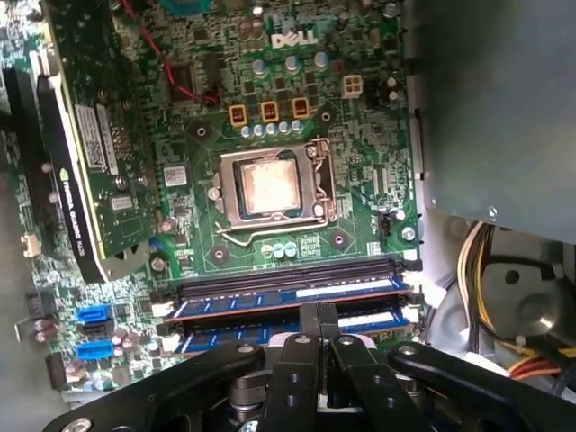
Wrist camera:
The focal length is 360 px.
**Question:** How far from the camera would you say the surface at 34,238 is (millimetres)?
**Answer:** 217 mm

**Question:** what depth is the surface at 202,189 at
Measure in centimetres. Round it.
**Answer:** 22 cm

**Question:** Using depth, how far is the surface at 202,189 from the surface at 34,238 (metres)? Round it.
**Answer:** 0.11 m

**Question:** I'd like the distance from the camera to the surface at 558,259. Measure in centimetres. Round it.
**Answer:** 23 cm

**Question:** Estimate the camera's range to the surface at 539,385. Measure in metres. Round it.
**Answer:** 0.19 m

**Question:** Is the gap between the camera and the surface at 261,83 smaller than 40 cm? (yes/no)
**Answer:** Yes

